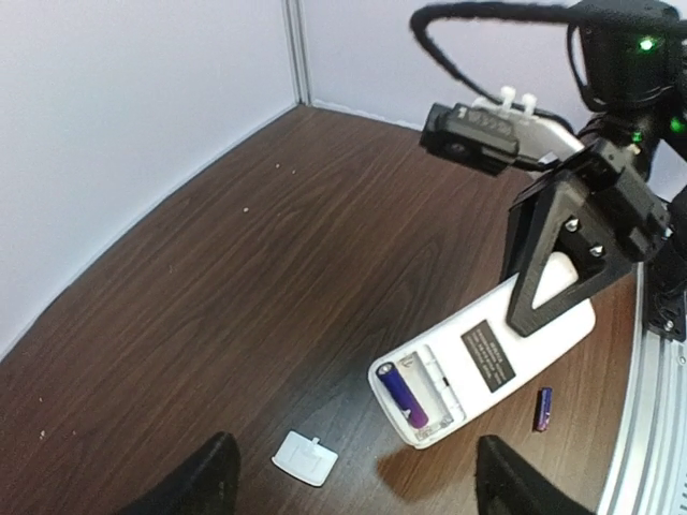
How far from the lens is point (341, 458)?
28.5 centimetres

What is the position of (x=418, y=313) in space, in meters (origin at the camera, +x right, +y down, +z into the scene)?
(0.069, 0.048, 0.377)

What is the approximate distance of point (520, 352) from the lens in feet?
0.572

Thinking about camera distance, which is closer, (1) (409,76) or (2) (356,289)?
(2) (356,289)

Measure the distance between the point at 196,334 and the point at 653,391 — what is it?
1.687 ft

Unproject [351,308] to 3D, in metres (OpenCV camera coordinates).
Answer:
(-0.002, 0.043, 0.387)

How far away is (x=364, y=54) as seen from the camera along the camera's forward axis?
2.073ft

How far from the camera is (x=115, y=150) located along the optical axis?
45.7 cm

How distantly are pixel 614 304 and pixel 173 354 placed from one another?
521mm

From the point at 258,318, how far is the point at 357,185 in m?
0.254

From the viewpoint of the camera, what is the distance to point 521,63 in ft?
1.595

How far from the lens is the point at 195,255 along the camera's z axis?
0.452m

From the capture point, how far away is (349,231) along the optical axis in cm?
46.4

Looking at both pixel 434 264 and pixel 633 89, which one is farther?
pixel 434 264

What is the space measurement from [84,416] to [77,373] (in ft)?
0.203

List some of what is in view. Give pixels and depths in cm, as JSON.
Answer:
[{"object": "remote control", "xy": [488, 359], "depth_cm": 17.4}]

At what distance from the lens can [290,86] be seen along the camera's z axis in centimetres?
72.7

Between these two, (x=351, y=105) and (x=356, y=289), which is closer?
(x=356, y=289)
